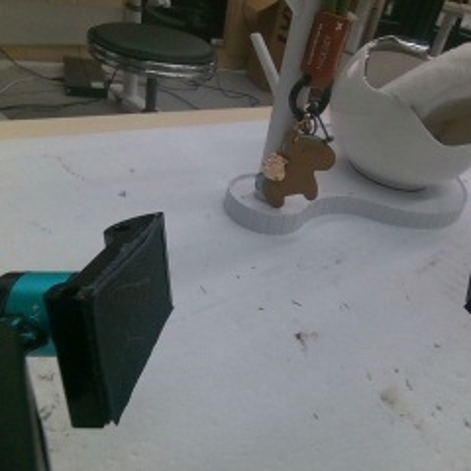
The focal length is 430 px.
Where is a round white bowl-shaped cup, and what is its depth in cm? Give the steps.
Location: (409, 159)
Edge pixels: (346, 66), (460, 174)
Size in pixels = √((460 − 346)² + (174 − 66)²) = 157 px
True size ≈ 12.3 cm
Distance from the camera = focal length × true size ÷ size in pixels = 430 × 12.3 ÷ 157 = 33.7 cm
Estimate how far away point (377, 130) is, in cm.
31.6
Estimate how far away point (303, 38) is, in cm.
23.8
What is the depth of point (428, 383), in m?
0.21
